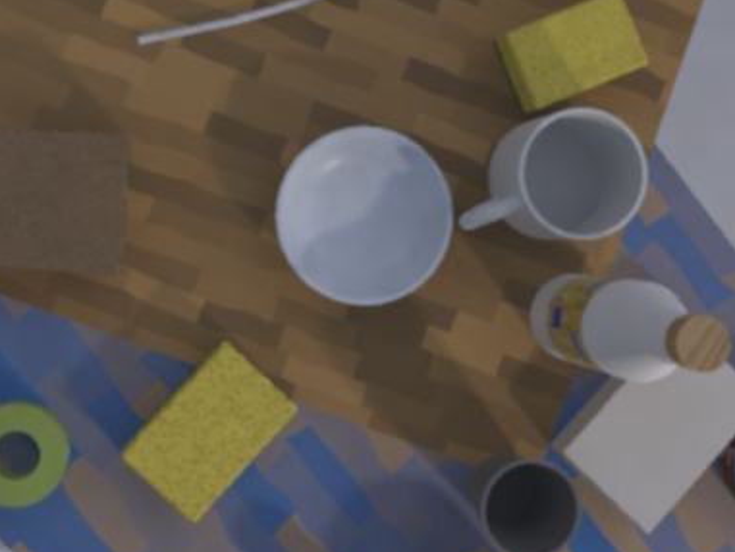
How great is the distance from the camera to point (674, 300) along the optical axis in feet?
2.645

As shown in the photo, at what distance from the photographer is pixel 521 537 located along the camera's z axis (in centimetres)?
91.6

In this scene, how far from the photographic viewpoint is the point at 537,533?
91.5 centimetres

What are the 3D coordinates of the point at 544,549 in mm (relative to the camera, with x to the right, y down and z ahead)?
(113, 174, 891)

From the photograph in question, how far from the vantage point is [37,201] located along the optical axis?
859 millimetres

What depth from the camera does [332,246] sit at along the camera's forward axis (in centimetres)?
92.8

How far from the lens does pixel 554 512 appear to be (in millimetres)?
915

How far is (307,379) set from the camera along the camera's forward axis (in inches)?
36.72

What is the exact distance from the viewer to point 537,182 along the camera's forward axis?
94.9 cm

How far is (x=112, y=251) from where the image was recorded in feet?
2.845
